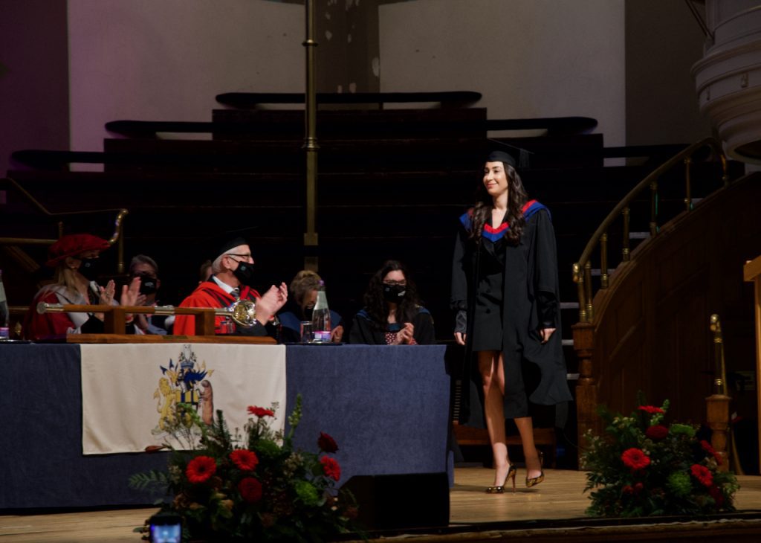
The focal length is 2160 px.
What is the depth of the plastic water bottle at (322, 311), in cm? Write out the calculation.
Opposite edges: (320, 280), (322, 343)
Real span ≈ 27.9 cm
Span in pixels = √((322 − 320)² + (343 − 280)²) = 63 px
Distance from the camera = focal length × real span / span in pixels = 2160 × 27.9 / 63 = 956.6 cm
